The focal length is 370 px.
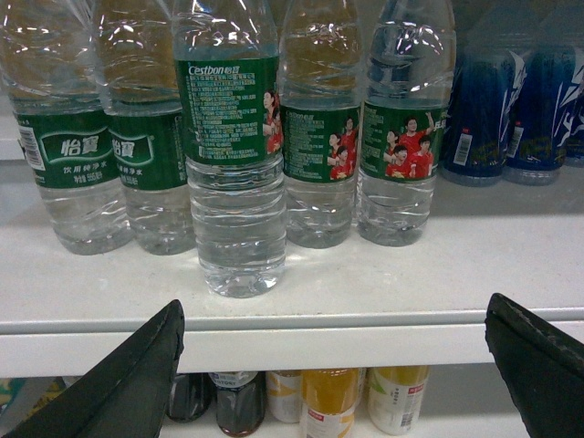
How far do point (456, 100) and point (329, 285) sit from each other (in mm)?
294

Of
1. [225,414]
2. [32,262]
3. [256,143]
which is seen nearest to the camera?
[256,143]

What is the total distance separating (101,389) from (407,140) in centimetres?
25.0

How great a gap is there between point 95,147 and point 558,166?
49.2 centimetres

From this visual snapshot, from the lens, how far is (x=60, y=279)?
274 mm

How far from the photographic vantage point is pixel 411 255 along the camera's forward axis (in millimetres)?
308

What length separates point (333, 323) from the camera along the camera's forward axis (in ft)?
0.802

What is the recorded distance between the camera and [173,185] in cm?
27.1

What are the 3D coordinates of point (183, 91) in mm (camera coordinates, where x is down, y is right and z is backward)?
(-71, -59, -187)

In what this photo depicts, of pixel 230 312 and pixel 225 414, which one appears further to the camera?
pixel 225 414

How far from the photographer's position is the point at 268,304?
25.2 centimetres

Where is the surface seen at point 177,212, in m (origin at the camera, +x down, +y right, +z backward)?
(-0.013, -0.095, -0.284)

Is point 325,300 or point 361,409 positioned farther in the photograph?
point 361,409

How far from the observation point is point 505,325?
9.1 centimetres

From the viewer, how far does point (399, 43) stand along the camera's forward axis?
24.6 cm

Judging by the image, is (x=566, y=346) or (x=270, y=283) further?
(x=270, y=283)

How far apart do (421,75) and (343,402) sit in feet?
1.066

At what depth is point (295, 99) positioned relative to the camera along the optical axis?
10.13 inches

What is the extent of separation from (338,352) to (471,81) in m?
0.332

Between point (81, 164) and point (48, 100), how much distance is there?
0.152 ft

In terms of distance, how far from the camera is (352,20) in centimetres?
24.6

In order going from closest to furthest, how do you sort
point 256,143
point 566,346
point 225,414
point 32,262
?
point 566,346 < point 256,143 < point 32,262 < point 225,414

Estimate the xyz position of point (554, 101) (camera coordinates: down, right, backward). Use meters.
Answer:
(-0.140, 0.281, -0.397)
